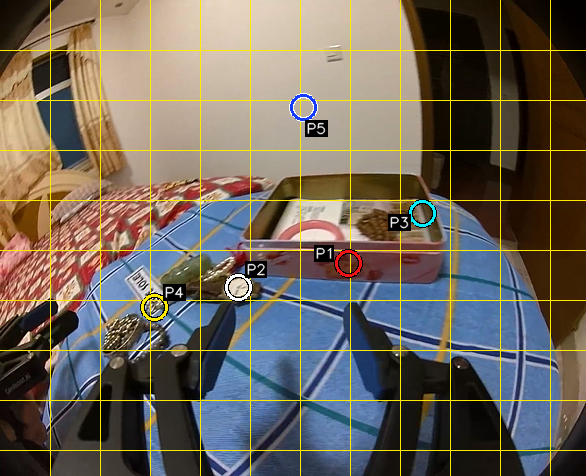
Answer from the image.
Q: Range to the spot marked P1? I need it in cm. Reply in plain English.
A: Close to 19.7 cm.
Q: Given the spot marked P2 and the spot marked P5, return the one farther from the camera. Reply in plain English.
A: The spot marked P5.
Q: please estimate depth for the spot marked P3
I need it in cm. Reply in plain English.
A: 24.7 cm, roughly.
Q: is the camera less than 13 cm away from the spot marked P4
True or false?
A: false
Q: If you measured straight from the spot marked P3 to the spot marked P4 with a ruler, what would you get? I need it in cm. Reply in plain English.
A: Straight line: 34.8 cm.
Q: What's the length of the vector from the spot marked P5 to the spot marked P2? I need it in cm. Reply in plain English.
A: Looks like 126.0 cm.
